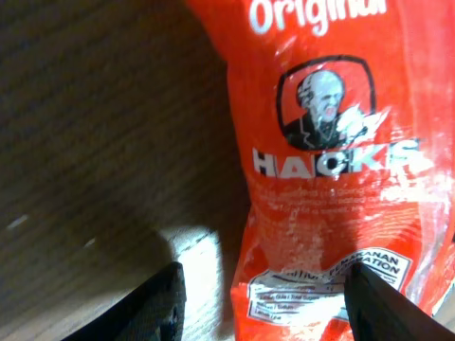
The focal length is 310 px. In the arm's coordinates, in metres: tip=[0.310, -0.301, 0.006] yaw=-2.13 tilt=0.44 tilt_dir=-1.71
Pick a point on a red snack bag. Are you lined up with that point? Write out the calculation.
Red snack bag: pixel (376, 83)
Spot straight below the gripper: (260, 279)
Gap right in the picture ≈ 0.017 m
Gap up in the picture ≈ 0.059 m
Picture right, in the arm's axes = (cos(yaw), sin(yaw)) = (cos(-2.13), sin(-2.13)) = (-0.531, -0.848)
Picture up, in the arm's axes = (-sin(yaw), cos(yaw)) = (0.848, -0.531)
Move = gap right × picture right + gap up × picture up = 0.017 × (-0.531, -0.848) + 0.059 × (0.848, -0.531) = (0.041, -0.046) m
Target = tip + move = (0.310, -0.301) + (0.041, -0.046) = (0.351, -0.347) m
Length of the move = √(0.041² + (-0.046)²) = 0.062 m
Lined up (within 0.02 m)? 0.062 ≥ 0.02, so no
